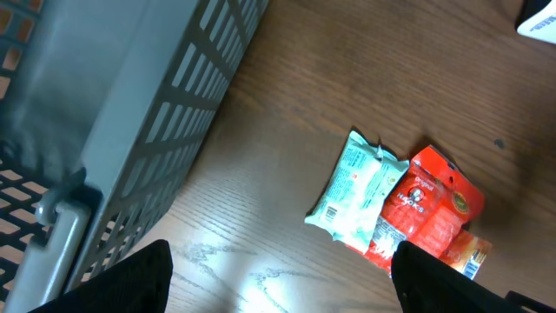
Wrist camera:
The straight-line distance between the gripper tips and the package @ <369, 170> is 27.4 centimeters.
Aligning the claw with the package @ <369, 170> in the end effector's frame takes 11.0 centimeters to the right and 9.5 centimeters down.
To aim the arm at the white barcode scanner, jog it 30.2 centimeters to the right and 6.6 centimeters up.
